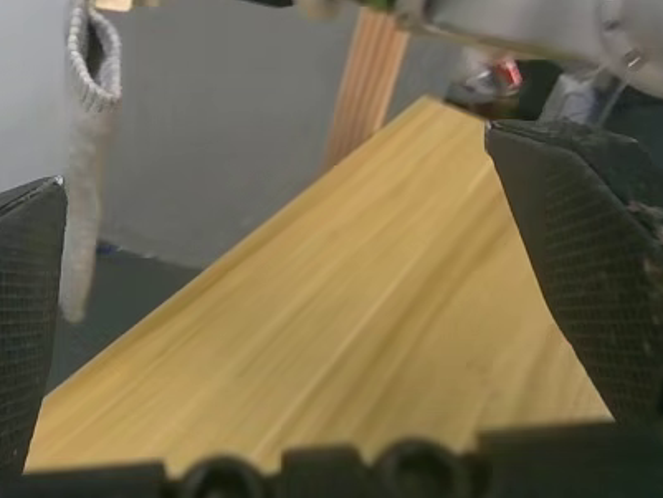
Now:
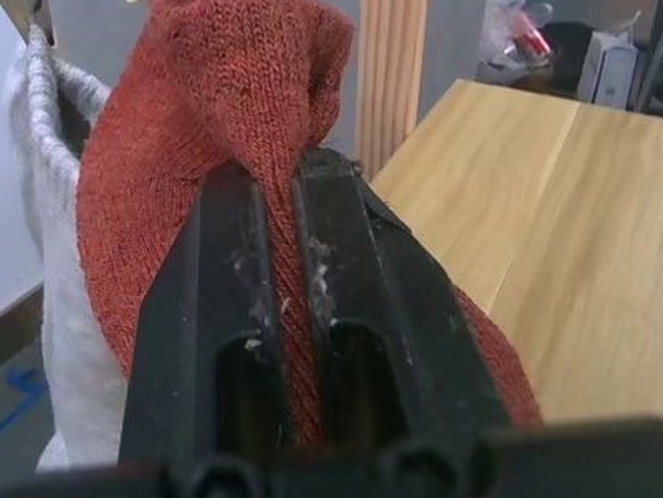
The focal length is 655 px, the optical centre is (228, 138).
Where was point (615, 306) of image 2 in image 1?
[500, 289]
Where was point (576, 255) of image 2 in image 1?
[482, 248]
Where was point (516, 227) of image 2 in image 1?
[442, 219]
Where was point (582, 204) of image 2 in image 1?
[498, 212]
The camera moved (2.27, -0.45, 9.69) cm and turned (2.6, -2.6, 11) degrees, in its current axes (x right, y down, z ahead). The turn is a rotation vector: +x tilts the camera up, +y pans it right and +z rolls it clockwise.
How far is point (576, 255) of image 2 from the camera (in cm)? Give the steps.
Same point in image 1: (482, 248)
Lens distortion: small
Without the rotation = (482, 248) rotated by (-2.6, 2.6, -11) degrees = (538, 226)
Parallax in x = 538 - 576 = -38 px
Pixels from centre = 538 - 228 = 310 px
Depth = (focal length * move right - pixels from centre * move ahead) / parallax = (655 * 2.27 - 310 * 9.69) / (-38) = (1486.85 - 3003.9) / (-38) = -1517.05 / (-38) = 39.9 cm
